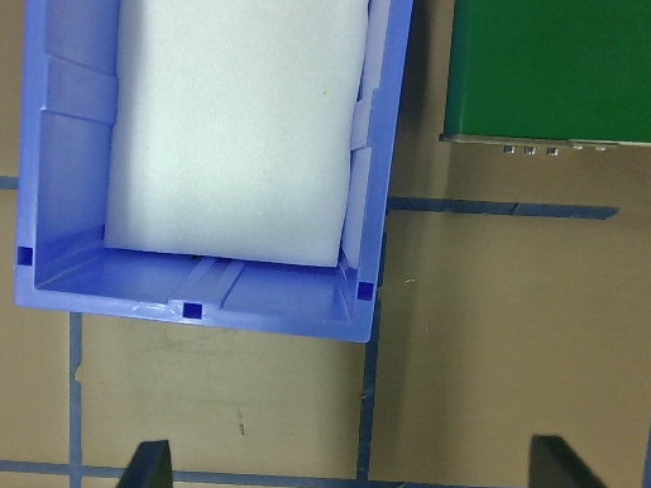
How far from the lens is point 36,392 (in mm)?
476

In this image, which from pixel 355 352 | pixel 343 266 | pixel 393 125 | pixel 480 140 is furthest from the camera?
pixel 355 352

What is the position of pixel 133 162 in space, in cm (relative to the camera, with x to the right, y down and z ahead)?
(-13.8, -5.8, 41.4)

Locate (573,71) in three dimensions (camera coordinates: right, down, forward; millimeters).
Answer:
(157, -109, 377)

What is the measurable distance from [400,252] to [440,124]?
103 mm

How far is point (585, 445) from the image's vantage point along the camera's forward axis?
1.611ft

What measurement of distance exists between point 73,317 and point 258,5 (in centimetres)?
28.2

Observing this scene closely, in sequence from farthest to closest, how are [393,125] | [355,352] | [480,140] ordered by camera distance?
[355,352] → [480,140] → [393,125]

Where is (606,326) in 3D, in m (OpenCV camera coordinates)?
(0.223, 0.066, 0.476)

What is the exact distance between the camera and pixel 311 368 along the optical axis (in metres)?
0.477

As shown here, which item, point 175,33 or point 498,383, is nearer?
point 175,33

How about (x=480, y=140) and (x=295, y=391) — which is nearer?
(x=480, y=140)

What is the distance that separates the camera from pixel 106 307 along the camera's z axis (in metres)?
0.330

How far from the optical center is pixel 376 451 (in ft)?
1.603

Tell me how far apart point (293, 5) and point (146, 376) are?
0.309m

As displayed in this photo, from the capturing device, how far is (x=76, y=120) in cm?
35.4

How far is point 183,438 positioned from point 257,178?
230 millimetres

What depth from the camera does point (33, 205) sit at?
32.0 centimetres

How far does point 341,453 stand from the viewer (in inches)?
19.23

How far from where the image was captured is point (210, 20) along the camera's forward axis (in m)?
0.401

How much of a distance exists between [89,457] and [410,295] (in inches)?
11.84

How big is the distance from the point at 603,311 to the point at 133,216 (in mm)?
372

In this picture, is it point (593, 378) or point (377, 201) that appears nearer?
point (377, 201)
